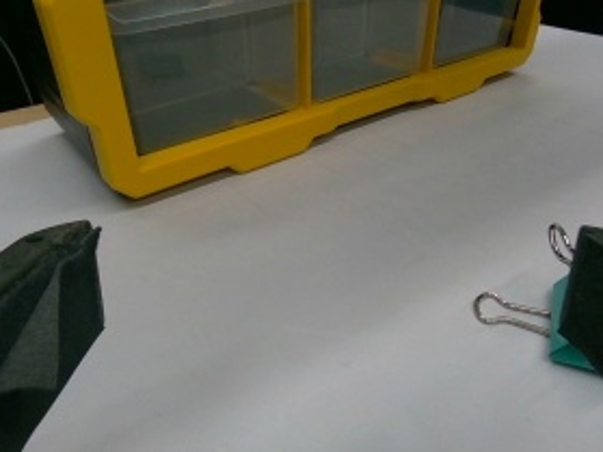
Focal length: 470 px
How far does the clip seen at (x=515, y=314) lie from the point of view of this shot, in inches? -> It's about 7.6 in away.
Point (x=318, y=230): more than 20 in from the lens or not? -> No.
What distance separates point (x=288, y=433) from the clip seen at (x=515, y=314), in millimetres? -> Just about 105 mm.
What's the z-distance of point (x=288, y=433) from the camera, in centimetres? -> I'd estimate 14.9 cm.
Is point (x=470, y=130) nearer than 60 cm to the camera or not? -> Yes.
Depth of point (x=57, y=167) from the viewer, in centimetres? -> Roughly 30.0 cm from the viewpoint.
